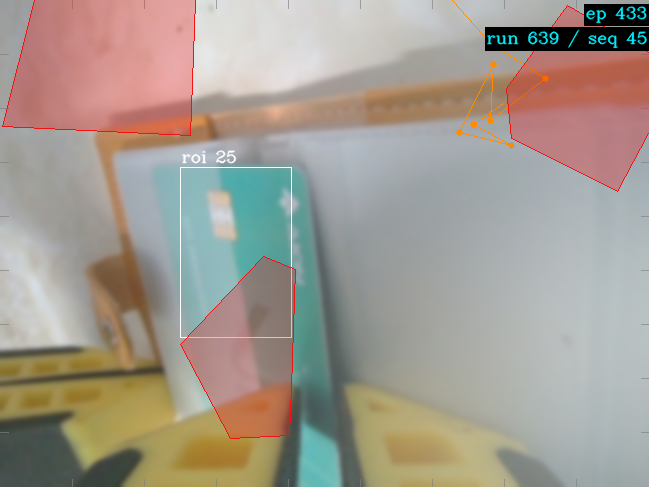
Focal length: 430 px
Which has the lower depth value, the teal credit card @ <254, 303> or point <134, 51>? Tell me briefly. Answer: the teal credit card @ <254, 303>
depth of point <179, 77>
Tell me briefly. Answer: The depth is 4.3 inches.
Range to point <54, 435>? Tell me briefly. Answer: Estimated at 4.4 inches.
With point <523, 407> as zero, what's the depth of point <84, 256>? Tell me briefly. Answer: Roughly 4.5 inches farther from the camera.
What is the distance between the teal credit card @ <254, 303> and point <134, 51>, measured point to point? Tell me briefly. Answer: The distance is about 3.2 inches.
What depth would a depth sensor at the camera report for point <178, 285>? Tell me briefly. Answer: Looks like 4.5 inches.
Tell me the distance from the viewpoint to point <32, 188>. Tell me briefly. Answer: Roughly 7.6 inches.
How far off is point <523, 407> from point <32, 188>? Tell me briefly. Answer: Around 8.5 inches.
